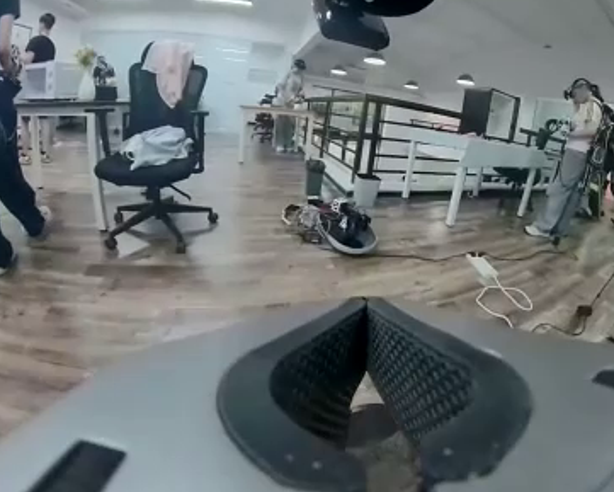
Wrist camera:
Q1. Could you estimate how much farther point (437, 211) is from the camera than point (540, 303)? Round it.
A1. 1.2 m

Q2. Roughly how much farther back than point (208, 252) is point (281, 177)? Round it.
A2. 1.4 m

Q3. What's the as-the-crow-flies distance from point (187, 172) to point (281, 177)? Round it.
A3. 1.6 m

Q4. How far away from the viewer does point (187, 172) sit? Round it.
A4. 1.3 m

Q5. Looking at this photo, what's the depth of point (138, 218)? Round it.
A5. 1.4 m

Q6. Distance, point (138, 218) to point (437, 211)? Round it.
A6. 2.4 m

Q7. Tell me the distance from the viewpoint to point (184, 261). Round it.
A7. 1.4 m

